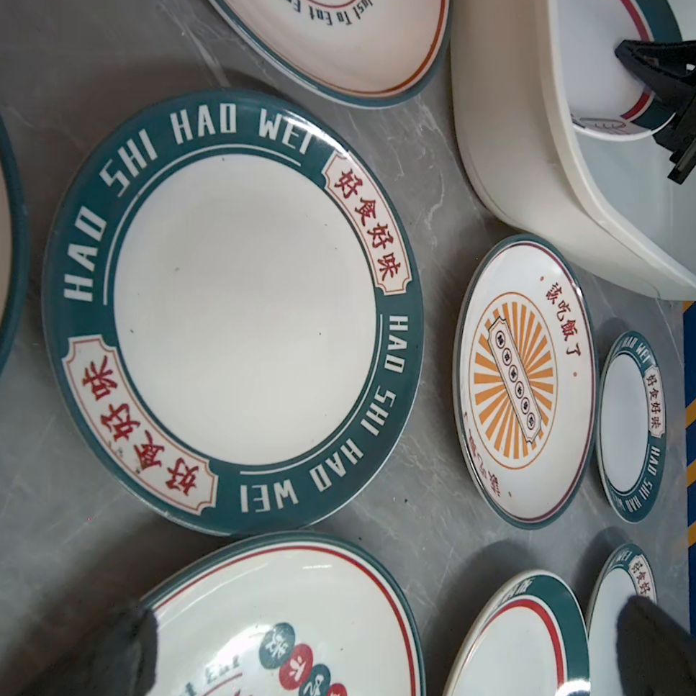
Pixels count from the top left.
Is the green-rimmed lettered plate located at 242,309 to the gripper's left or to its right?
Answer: I'd say left.
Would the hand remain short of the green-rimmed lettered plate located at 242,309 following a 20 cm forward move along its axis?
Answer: no
